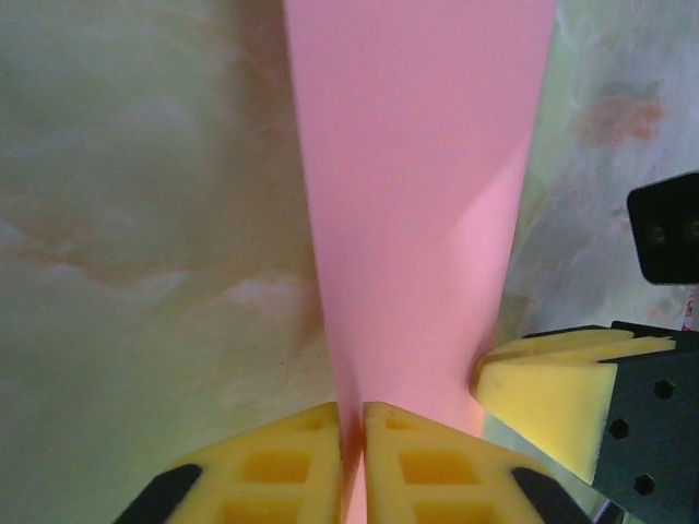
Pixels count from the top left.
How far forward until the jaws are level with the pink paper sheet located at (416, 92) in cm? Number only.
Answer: 4.3
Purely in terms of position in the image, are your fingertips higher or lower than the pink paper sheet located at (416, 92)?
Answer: lower
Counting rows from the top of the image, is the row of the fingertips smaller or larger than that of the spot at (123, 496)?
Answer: smaller
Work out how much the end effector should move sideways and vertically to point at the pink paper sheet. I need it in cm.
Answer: 1.4 to the right, 5.8 up
